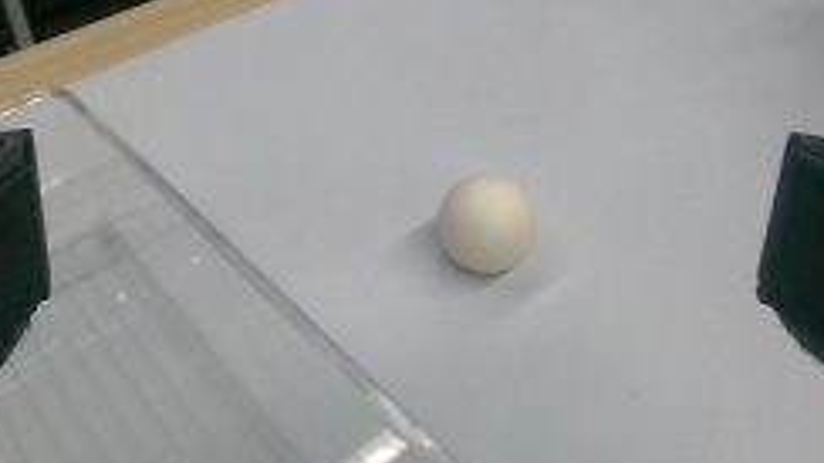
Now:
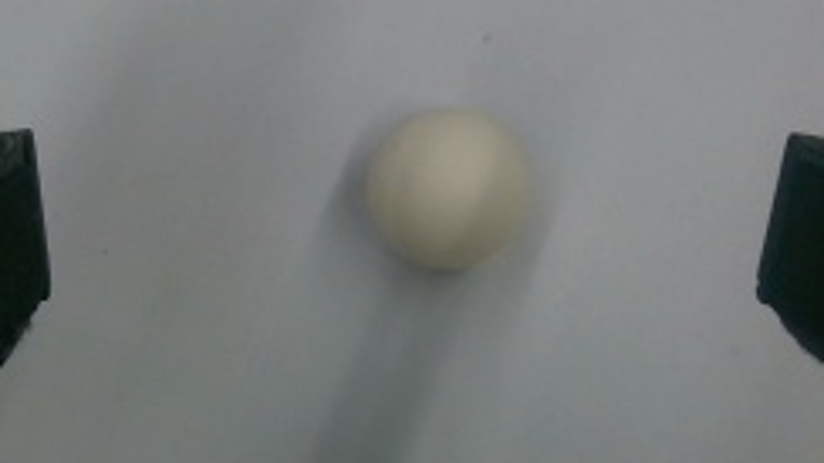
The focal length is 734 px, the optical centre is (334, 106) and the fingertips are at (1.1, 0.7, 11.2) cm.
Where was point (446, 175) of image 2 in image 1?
[481, 205]
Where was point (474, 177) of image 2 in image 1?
[503, 214]
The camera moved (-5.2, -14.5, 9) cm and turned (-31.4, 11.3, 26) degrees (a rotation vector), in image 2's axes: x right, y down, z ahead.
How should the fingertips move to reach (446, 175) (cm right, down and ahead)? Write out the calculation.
Match in image 1: (481, 205)
Lens distortion: small
Corrected for the turn = (481, 205) rotated by (31.4, -11.3, -26) degrees = (276, -250)
Parallax in y = -250 - 175 = -425 px
Pixels from centre = -250 - 106 = -356 px
Depth = (focal length * move down - pixels from centre * move ahead) / parallax = (734 * (-14.5) - (-356) * 9) / (-425) = (-10643 - (-3204)) / (-425) = -7439 / (-425) = 17.5 cm
Right of the camera = (x - centre x) * depth / focal length = (446 - 334) * 17.5 / 734 = 2.7 cm
Down from the camera = (y - centre y) * depth / focal length = (175 - 106) * 17.5 / 734 = 1.6 cm
Offset = (right, down, depth) - fingertips = (2.7, 1.6, 17.5) - (1.1, 0.7, 11.2) = (1.6, 0.9, 6.3) cm
Between the fingers? no
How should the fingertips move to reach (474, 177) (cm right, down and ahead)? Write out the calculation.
Match in image 1: (503, 214)
Lens distortion: small
Corrected for the turn = (503, 214) rotated by (31.4, -11.3, -26) degrees = (301, -250)
Parallax in y = -250 - 177 = -427 px
Pixels from centre = -250 - 106 = -356 px
Depth = (focal length * move down - pixels from centre * move ahead) / parallax = (734 * (-14.5) - (-356) * 9) / (-427) = (-10643 - (-3204)) / (-427) = -7439 / (-427) = 17.4 cm
Right of the camera = (x - centre x) * depth / focal length = (474 - 334) * 17.4 / 734 = 3.3 cm
Down from the camera = (y - centre y) * depth / focal length = (177 - 106) * 17.4 / 734 = 1.7 cm
Offset = (right, down, depth) - fingertips = (3.3, 1.7, 17.4) - (1.1, 0.7, 11.2) = (2.2, 1.0, 6.2) cm
Between the fingers? no
